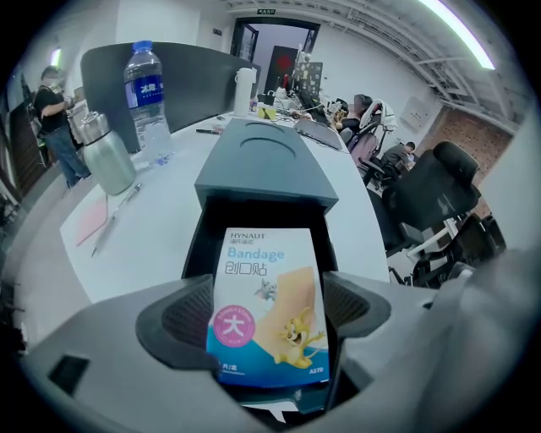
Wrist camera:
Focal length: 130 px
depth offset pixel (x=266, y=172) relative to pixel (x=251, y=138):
-4.8 cm
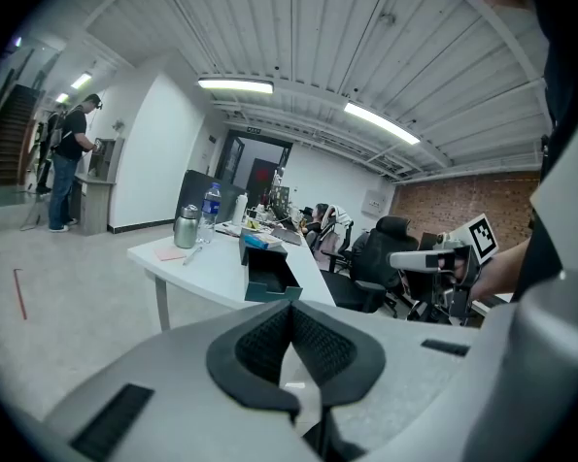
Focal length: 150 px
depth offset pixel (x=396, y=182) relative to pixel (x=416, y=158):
108.0 cm
